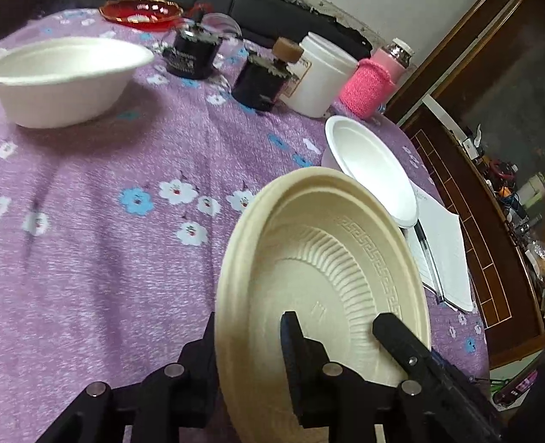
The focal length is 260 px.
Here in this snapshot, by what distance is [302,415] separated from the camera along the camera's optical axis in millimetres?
61

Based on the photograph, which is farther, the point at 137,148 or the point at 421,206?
the point at 421,206

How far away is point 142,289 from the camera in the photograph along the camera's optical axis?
126 millimetres

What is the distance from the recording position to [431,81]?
1.214 m

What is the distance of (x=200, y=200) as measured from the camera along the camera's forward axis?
177 mm

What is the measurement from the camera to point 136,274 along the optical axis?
12.8 cm

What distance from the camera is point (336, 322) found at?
5.90 inches

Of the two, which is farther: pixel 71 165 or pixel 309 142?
pixel 309 142

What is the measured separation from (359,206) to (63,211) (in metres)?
0.177

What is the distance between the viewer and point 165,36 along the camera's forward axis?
12.82 inches

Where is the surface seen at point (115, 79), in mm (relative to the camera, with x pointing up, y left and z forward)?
(99, 101, 134)

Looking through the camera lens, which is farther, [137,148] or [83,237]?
[137,148]

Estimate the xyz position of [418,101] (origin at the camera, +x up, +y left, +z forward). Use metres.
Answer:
(0.720, -0.857, 1.249)

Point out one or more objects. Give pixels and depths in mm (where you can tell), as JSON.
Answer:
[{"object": "cream ribbed plate", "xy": [323, 271], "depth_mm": 153}, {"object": "red dish", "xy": [141, 10]}, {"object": "purple flowered tablecloth", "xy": [84, 241], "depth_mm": 122}]

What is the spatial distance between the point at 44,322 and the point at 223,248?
0.388 ft

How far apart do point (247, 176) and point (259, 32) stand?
1.236 meters

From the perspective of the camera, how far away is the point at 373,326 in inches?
5.42

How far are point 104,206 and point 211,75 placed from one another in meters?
0.243
